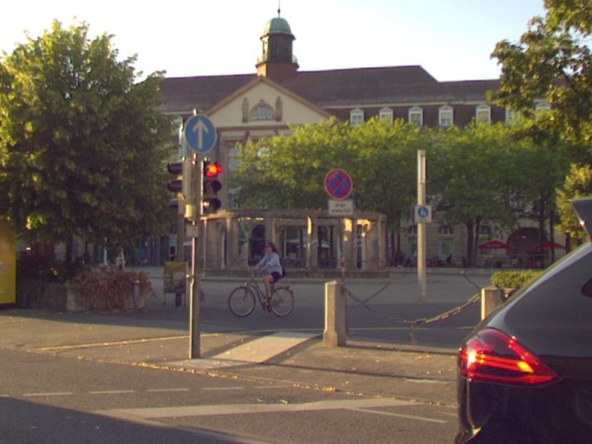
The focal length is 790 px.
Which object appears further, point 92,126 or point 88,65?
point 88,65

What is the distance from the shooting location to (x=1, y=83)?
21.4 metres

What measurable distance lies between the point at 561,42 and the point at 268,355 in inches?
342

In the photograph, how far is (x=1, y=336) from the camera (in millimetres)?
15528

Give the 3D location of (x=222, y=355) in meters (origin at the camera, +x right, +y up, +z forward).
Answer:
(-1.22, -2.10, 12.91)

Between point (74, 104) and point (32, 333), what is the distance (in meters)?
5.45

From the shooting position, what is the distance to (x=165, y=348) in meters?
13.6

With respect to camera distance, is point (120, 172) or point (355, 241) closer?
point (120, 172)

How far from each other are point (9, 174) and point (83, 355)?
8329 mm

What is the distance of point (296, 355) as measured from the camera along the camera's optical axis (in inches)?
498

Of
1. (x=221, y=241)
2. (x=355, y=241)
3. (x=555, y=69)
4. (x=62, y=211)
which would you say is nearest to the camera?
(x=555, y=69)

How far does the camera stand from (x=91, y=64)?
71.2ft

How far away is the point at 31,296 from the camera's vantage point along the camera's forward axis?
20282 mm

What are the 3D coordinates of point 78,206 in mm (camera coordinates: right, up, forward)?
(-5444, 371, 19417)

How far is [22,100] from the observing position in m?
18.4

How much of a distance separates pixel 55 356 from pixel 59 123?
28.5 feet

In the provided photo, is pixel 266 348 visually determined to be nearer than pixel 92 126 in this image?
Yes

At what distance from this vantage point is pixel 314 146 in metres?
66.2

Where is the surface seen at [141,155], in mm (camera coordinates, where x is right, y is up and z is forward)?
(-4060, 1673, 20510)

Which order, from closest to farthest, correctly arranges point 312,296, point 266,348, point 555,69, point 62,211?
point 266,348, point 555,69, point 62,211, point 312,296

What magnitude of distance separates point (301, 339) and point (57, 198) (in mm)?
7521

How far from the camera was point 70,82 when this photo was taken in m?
20.4

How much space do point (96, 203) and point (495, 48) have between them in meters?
9.62
